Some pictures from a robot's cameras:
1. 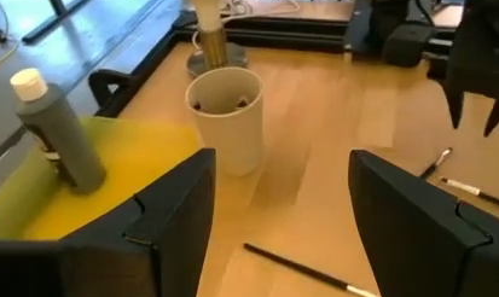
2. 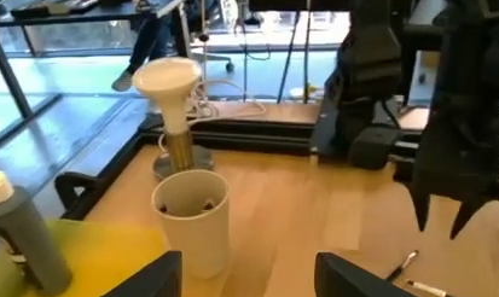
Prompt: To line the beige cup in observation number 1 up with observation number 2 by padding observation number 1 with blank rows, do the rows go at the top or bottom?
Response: top

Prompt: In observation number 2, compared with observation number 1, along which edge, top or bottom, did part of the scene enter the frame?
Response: top

